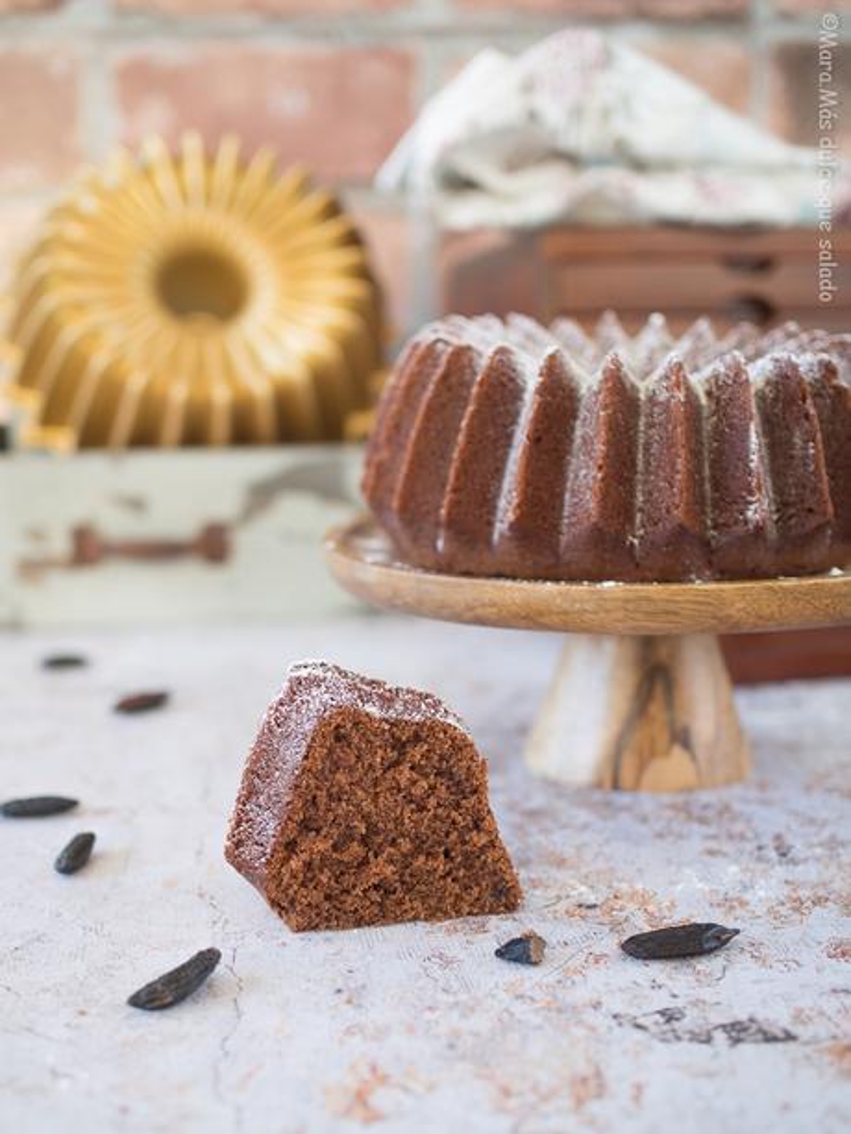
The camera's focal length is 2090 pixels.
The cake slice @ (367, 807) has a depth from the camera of 70.1 centimeters.
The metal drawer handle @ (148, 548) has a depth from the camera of 116.0 centimeters.
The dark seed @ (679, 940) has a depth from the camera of 68.2 centimeters.
